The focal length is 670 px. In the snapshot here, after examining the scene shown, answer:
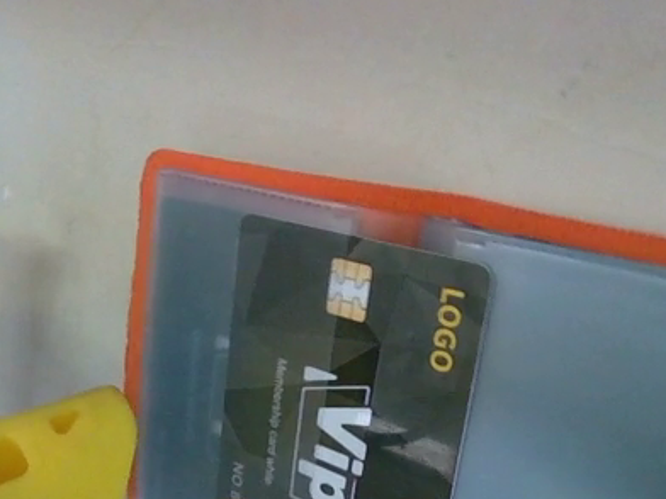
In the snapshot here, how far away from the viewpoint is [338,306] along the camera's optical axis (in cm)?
14.4

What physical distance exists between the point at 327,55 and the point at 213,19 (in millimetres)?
38

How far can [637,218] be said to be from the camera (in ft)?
0.357

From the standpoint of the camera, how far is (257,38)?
0.157 metres

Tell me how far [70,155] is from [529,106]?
147 mm

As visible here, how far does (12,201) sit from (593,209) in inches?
7.77

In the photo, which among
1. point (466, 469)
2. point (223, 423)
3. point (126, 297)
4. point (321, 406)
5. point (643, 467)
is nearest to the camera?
point (643, 467)

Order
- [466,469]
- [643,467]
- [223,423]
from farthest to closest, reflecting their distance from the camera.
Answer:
[223,423] → [466,469] → [643,467]

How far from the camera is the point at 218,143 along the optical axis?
0.551 feet

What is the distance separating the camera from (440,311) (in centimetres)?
12.8

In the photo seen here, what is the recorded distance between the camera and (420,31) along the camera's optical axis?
0.131m

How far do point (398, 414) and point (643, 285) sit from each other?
0.054 metres

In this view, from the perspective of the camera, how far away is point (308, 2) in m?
0.148

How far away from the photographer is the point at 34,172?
0.732 ft

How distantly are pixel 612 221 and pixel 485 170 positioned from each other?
0.081ft

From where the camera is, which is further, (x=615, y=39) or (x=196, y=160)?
(x=196, y=160)

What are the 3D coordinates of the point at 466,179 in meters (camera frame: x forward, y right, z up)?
(0.127, 0.025, 0.013)

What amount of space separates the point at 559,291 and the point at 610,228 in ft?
0.043

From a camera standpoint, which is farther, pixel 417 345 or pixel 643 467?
pixel 417 345

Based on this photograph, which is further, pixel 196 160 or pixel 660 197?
pixel 196 160

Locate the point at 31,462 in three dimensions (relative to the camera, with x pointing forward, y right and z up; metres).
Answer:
(0.109, -0.051, -0.036)

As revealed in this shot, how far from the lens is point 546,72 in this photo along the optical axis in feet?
0.384

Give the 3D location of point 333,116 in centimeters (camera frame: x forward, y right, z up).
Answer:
(14.5, 0.0, 2.8)
